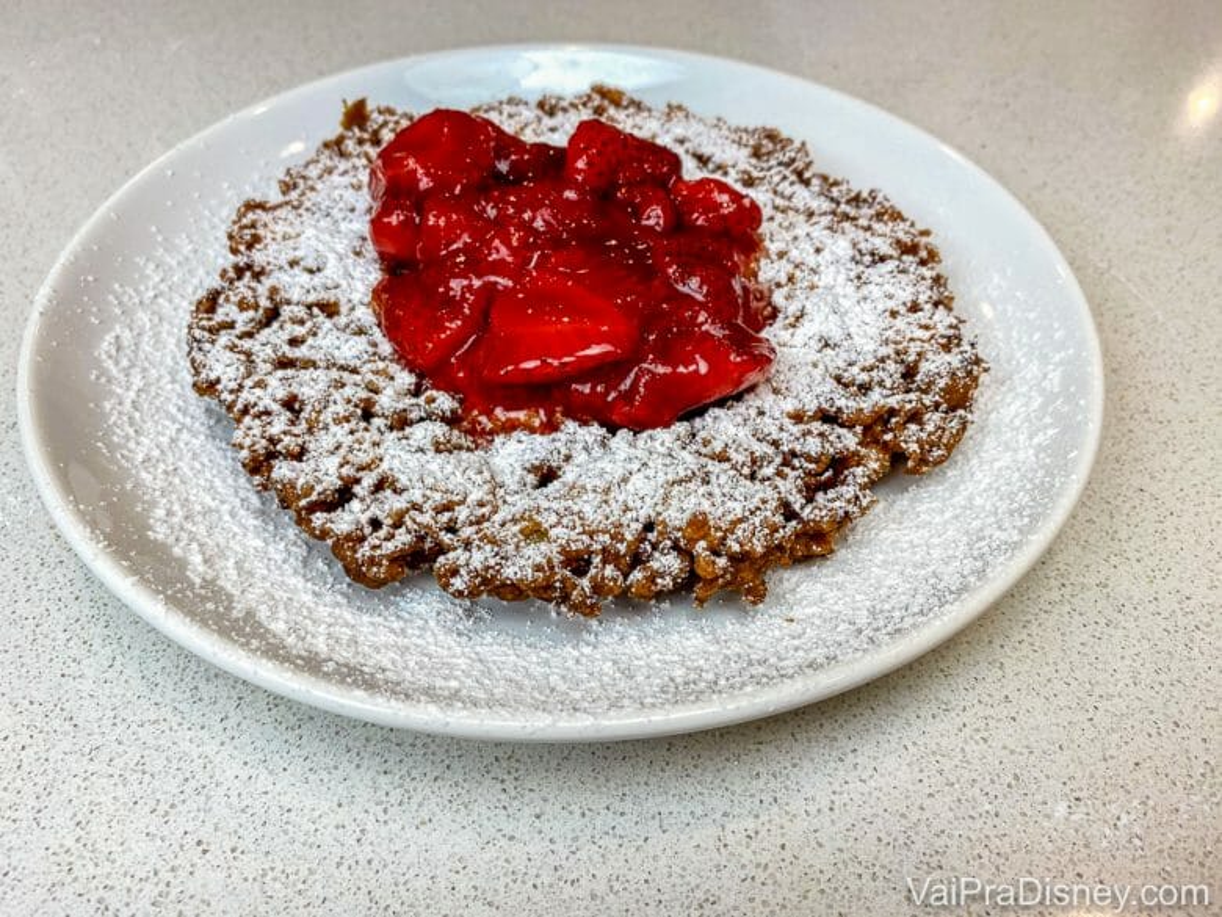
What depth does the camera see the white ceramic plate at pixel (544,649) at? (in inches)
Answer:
13.5 in
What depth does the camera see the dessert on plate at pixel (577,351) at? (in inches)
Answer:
14.3 in
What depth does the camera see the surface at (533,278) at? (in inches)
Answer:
14.6 in
